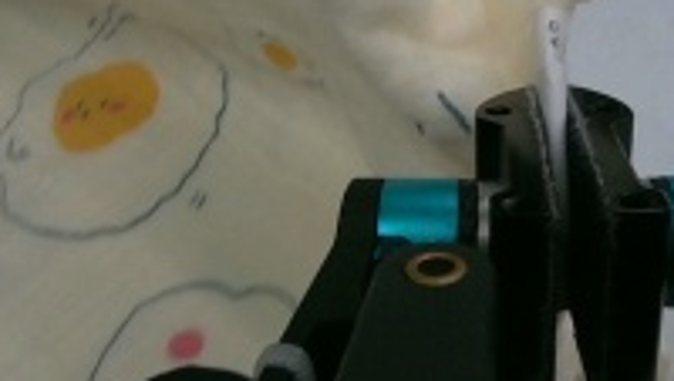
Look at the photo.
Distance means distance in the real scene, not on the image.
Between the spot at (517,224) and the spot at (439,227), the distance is 1 centimetre.
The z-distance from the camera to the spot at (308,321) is 7 centimetres.
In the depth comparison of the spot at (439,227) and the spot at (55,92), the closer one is the spot at (439,227).
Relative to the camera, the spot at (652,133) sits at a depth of 20 centimetres.
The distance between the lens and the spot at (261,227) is 21 centimetres.
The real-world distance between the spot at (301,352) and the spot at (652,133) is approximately 16 centimetres.
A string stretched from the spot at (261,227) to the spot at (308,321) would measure 13 centimetres.
